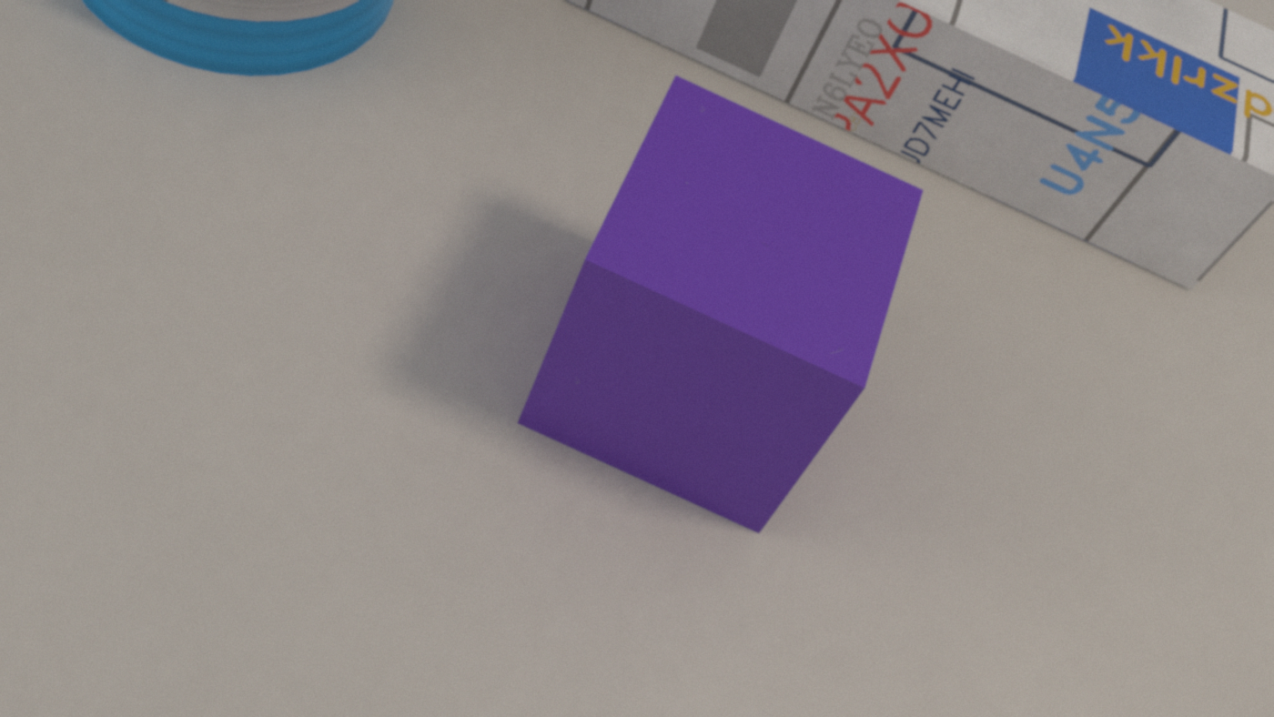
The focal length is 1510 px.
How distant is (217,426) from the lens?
254 mm

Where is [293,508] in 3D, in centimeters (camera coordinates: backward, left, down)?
(-25.0, 5.7, 2.5)

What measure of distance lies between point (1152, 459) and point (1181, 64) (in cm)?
8.7

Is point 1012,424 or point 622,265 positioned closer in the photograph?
point 622,265

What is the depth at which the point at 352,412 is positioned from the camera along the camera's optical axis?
263 mm

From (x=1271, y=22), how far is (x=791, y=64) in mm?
169

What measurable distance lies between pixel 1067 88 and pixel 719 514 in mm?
121

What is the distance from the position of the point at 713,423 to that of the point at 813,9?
4.38 inches

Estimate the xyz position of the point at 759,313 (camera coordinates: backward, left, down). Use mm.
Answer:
(-238, -19, -7)

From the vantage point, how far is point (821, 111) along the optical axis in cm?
34.0

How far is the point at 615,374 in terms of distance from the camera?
253mm

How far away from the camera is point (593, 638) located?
252mm

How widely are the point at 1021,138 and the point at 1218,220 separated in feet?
0.152

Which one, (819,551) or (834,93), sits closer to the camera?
(819,551)

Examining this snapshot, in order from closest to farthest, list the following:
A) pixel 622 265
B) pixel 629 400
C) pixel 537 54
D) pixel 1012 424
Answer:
1. pixel 622 265
2. pixel 629 400
3. pixel 1012 424
4. pixel 537 54

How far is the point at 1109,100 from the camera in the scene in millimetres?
315

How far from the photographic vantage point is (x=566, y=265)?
29.6 centimetres

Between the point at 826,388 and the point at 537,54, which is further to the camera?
the point at 537,54

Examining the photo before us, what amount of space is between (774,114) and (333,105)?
9.9 centimetres

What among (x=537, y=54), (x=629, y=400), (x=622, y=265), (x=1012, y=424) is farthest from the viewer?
(x=537, y=54)

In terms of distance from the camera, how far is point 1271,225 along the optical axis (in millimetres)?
367

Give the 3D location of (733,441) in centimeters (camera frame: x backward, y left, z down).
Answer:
(-25.6, -1.6, 1.4)

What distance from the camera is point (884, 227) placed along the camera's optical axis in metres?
0.258
